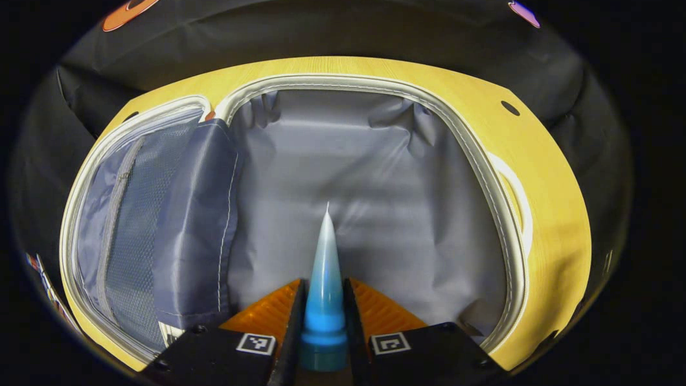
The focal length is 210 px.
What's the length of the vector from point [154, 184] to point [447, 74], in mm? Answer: 527 millimetres
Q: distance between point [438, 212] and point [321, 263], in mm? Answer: 107 millimetres
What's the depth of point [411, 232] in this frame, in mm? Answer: 160 millimetres
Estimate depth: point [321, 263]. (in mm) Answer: 132 millimetres
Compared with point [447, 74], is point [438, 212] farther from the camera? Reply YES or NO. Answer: NO
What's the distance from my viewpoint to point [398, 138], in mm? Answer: 201 millimetres
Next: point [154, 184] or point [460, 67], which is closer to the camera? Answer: Point [154, 184]
